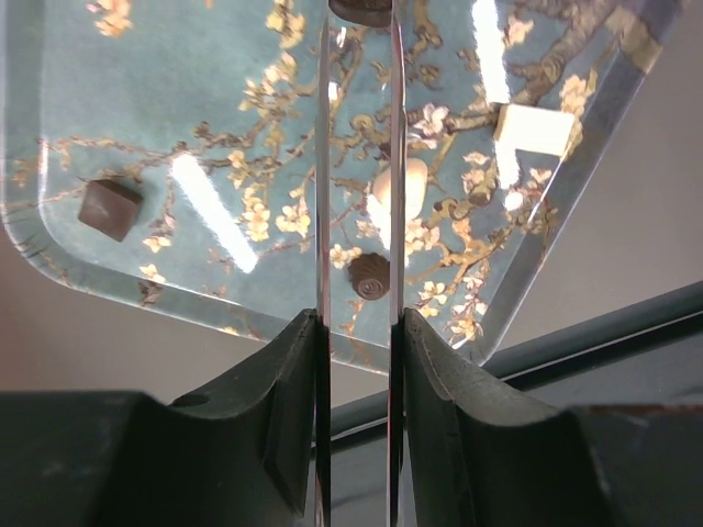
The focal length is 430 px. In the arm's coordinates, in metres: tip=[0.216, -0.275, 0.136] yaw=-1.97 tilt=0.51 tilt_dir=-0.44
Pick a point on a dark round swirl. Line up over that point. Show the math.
Dark round swirl: pixel (370, 275)
Spot straight below the gripper: (357, 227)
Error right in the image ≈ 0.008 m
Error up in the image ≈ -0.027 m
Image right, in the arm's axes = (cos(yaw), sin(yaw)) = (cos(-1.97), sin(-1.97)) = (-0.389, -0.921)
Image up, in the arm's axes = (-sin(yaw), cos(yaw)) = (0.921, -0.389)
Move = error right × image right + error up × image up = 0.008 × (-0.389, -0.921) + (-0.027) × (0.921, -0.389) = (-0.028, 0.003) m
Goal = tip + move = (0.216, -0.275) + (-0.028, 0.003) = (0.188, -0.272) m
Length of the move = √((-0.028)² + 0.003²) = 0.028 m
Lined up to begin with (within 0.02 m)? 0.028 ≥ 0.02, so no
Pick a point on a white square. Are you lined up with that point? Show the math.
White square: pixel (536, 129)
Spot straight below the gripper: (357, 227)
Error right in the image ≈ 0.093 m
Error up in the image ≈ 0.058 m
Image right, in the arm's axes = (cos(yaw), sin(yaw)) = (cos(-1.97), sin(-1.97)) = (-0.389, -0.921)
Image up, in the arm's axes = (-sin(yaw), cos(yaw)) = (0.921, -0.389)
Move = error right × image right + error up × image up = 0.093 × (-0.389, -0.921) + 0.058 × (0.921, -0.389) = (0.017, -0.108) m
Goal = tip + move = (0.216, -0.275) + (0.017, -0.108) = (0.233, -0.383) m
Length of the move = √(0.017² + (-0.108)²) = 0.109 m
Lined up (within 0.02 m)? 0.109 ≥ 0.02, so no
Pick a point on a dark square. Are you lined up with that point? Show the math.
Dark square: pixel (109, 209)
Spot straight below the gripper: (357, 227)
Error right in the image ≈ -0.136 m
Error up in the image ≈ 0.017 m
Image right, in the arm's axes = (cos(yaw), sin(yaw)) = (cos(-1.97), sin(-1.97)) = (-0.389, -0.921)
Image up, in the arm's axes = (-sin(yaw), cos(yaw)) = (0.921, -0.389)
Move = error right × image right + error up × image up = -0.136 × (-0.389, -0.921) + 0.017 × (0.921, -0.389) = (0.069, 0.119) m
Goal = tip + move = (0.216, -0.275) + (0.069, 0.119) = (0.285, -0.156) m
Length of the move = √(0.069² + 0.119²) = 0.138 m
Lined up (within 0.02 m)? 0.138 ≥ 0.02, so no
